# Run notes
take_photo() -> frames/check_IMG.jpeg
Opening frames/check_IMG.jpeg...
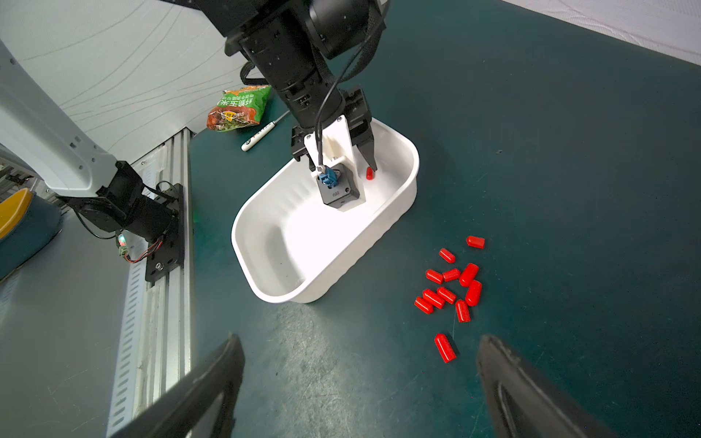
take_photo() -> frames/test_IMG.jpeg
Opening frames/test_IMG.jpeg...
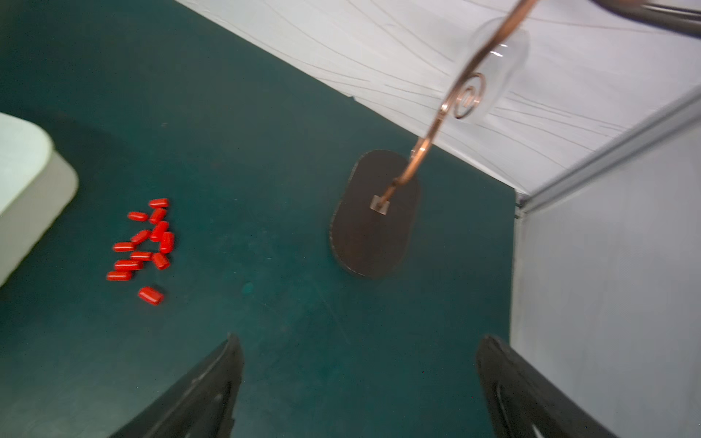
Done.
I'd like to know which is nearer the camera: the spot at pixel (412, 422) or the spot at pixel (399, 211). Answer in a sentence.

Pretty sure it's the spot at pixel (412, 422).

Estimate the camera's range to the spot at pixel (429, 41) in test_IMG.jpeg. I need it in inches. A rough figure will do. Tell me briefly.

Roughly 16 inches.

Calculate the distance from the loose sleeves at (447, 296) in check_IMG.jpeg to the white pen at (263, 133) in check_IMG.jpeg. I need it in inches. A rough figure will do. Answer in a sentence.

My estimate is 19 inches.

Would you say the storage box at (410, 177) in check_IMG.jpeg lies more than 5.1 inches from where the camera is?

yes

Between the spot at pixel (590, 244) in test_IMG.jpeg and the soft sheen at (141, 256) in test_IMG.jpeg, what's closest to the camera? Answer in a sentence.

That would be the soft sheen at (141, 256) in test_IMG.jpeg.

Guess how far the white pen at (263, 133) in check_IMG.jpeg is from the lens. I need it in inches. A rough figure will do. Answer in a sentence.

I'd estimate 21 inches.

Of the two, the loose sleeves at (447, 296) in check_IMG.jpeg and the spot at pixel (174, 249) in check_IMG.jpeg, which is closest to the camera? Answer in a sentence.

That's the loose sleeves at (447, 296) in check_IMG.jpeg.

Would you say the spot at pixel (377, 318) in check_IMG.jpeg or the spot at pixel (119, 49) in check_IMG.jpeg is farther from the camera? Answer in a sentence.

The spot at pixel (119, 49) in check_IMG.jpeg, it's more distant.

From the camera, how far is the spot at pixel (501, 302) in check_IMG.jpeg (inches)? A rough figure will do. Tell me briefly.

Approximately 10 inches.

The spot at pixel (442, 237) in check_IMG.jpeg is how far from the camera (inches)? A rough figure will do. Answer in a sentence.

The spot at pixel (442, 237) in check_IMG.jpeg sits about 12 inches away.

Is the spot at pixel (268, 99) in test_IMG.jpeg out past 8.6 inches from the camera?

yes

